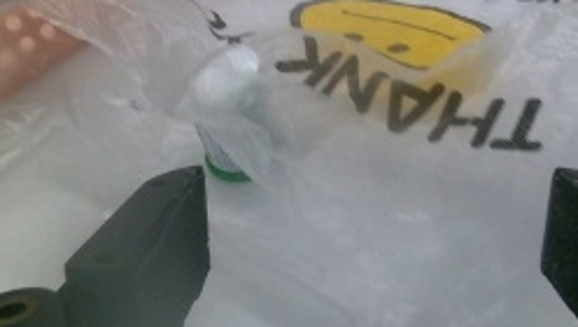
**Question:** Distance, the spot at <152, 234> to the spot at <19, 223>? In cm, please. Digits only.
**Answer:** 22.2

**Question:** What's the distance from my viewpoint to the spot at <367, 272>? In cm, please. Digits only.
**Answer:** 20.8

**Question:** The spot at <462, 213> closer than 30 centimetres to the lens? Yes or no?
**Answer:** yes

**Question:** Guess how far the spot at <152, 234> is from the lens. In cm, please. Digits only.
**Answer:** 7.7

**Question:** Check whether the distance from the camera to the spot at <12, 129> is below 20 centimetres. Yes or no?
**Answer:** no

